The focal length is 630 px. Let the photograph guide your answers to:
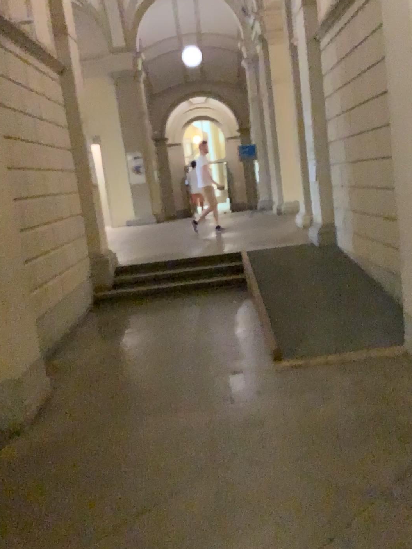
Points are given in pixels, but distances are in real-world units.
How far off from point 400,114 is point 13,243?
2660 mm

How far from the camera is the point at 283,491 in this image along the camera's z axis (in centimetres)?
285

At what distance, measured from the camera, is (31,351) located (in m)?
4.34

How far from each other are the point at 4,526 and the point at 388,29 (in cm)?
363

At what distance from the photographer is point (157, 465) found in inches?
130

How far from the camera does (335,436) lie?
337cm

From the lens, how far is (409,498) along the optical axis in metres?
2.65

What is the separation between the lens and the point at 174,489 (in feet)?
9.90

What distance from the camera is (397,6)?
3878mm

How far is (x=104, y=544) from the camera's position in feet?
8.63

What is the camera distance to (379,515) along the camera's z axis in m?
2.55

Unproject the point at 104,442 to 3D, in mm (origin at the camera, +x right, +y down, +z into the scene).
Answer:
(-595, 985, 3709)

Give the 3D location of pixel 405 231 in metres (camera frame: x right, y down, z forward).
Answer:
(1.32, -0.29, 4.10)

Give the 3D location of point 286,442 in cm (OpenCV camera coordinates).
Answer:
(43, 91, 338)
